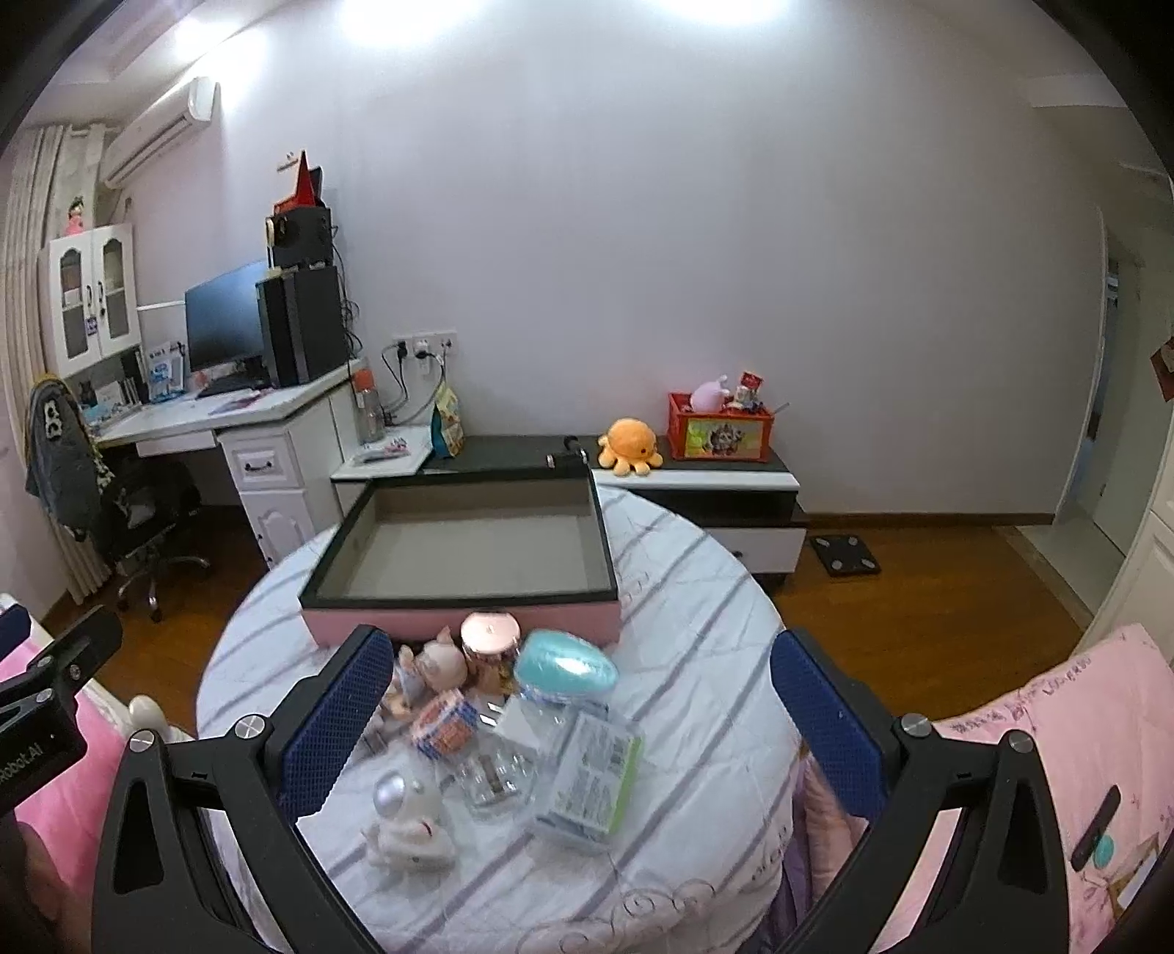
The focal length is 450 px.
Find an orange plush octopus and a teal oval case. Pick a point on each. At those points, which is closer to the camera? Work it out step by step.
Orange plush octopus: at (630, 443), depth ≈ 131.0 cm
Teal oval case: at (565, 669), depth ≈ 28.7 cm
Compare the depths: 28.7 < 131.0
Closer to the camera: teal oval case
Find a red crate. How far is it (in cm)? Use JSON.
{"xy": [720, 433], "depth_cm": 137.1}
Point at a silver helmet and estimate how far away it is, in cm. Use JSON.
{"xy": [407, 814], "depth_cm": 20.1}
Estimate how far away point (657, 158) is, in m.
1.142
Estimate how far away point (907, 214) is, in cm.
112.1
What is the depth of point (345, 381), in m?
1.370
